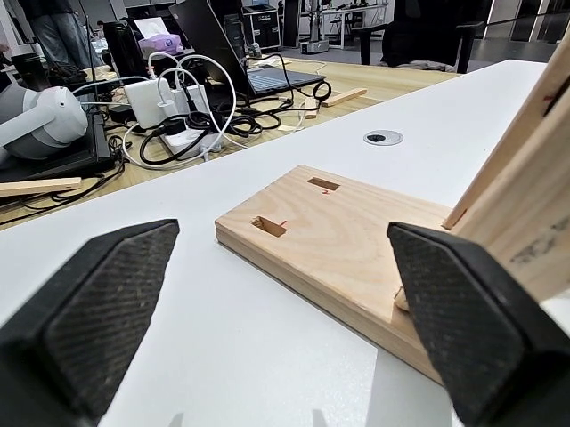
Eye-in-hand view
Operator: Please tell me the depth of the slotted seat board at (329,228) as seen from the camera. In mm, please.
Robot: 241
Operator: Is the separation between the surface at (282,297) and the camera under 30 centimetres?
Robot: Yes.
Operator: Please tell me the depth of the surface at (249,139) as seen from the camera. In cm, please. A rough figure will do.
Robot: 54
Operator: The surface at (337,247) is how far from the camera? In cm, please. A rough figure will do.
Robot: 22
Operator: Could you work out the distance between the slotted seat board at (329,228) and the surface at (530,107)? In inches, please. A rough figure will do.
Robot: 7
